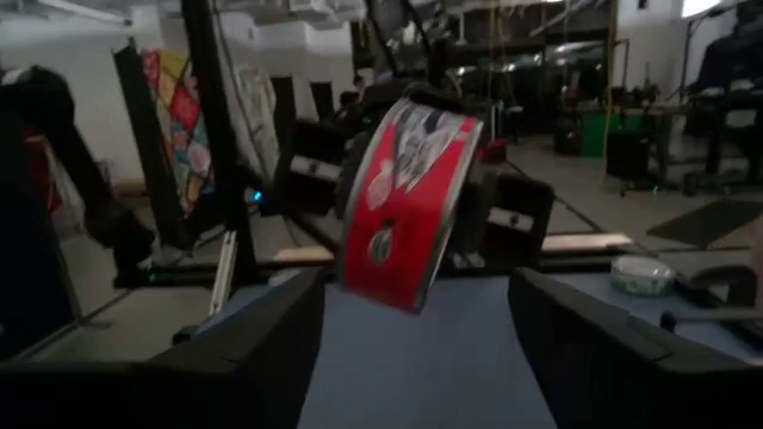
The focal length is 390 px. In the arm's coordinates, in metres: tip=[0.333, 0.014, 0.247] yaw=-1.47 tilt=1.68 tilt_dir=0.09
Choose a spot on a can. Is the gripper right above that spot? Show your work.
Can: at (405, 204)
Spot straight below the gripper: below the picture
Gap right in the picture ≈ -0.002 m
Gap up in the picture ≈ 0.016 m
Picture right, in the arm's axes = (cos(yaw), sin(yaw)) = (cos(-1.47), sin(-1.47)) = (0.101, -0.995)
Picture up, in the arm's axes = (-sin(yaw), cos(yaw)) = (0.995, 0.101)
Move = gap right * picture right + gap up * picture up = -0.002 * (0.101, -0.995) + 0.016 * (0.995, 0.101) = (0.016, 0.004) m
Target = tip + move = (0.333, 0.014) + (0.016, 0.004) = (0.349, 0.018) m
Distance to move = sqrt(0.016^2 + 0.004^2) = 0.016 m
Lined up (within 0.02 m)? 0.016 < 0.02, so yes
